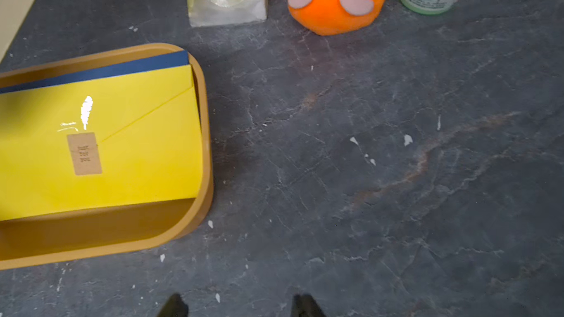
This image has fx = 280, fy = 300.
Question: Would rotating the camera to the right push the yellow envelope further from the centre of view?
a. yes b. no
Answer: a. yes

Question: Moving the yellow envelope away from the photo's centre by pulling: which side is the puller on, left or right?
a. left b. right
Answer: a. left

